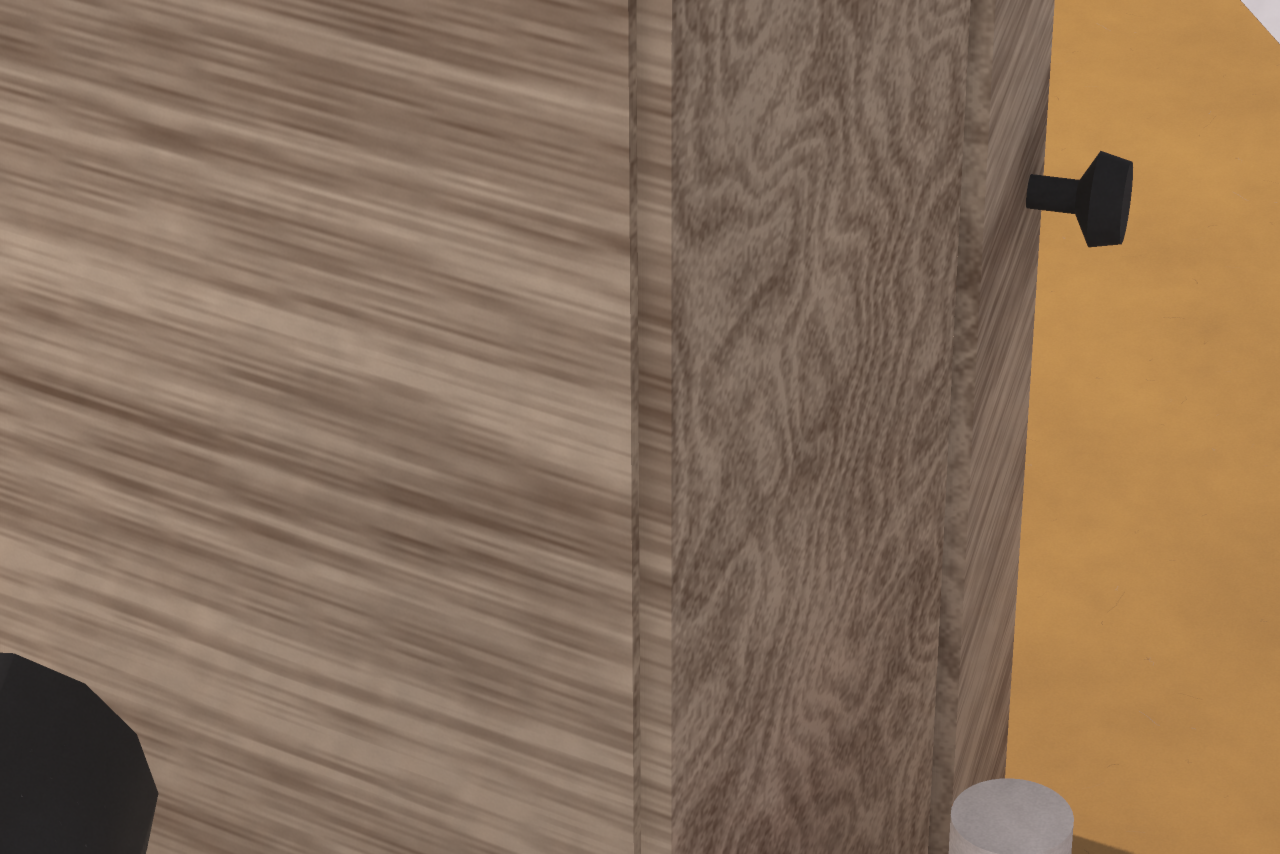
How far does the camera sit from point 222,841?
0.956 meters

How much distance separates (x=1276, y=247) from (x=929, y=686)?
54.1 centimetres

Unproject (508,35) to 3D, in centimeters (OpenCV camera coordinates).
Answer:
(-2.9, -8.5, 77.4)

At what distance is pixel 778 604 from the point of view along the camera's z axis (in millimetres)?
894

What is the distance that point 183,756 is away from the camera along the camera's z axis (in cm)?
94.7

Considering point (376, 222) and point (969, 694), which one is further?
point (969, 694)

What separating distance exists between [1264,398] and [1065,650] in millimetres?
191

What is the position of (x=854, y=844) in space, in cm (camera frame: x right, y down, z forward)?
(5.9, 11.6, 98.9)

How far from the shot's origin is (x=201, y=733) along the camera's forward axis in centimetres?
93.9

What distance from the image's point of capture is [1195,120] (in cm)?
159.3

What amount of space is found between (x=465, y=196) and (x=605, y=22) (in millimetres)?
64

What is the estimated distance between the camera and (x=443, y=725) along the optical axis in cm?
89.0

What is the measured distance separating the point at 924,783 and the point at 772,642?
0.148 m

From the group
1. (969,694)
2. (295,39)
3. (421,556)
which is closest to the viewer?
(295,39)

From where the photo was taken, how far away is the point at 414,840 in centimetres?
91.6

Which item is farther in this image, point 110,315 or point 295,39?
point 110,315

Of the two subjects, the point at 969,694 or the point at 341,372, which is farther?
the point at 969,694

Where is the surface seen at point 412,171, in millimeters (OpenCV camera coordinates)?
(-51, -58, 807)

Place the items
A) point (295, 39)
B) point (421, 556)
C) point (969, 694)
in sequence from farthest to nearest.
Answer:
1. point (969, 694)
2. point (421, 556)
3. point (295, 39)

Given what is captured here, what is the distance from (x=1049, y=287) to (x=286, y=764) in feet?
2.027

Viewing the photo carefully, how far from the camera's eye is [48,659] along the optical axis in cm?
95.6

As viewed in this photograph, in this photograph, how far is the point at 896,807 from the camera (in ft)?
3.320

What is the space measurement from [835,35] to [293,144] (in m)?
0.128
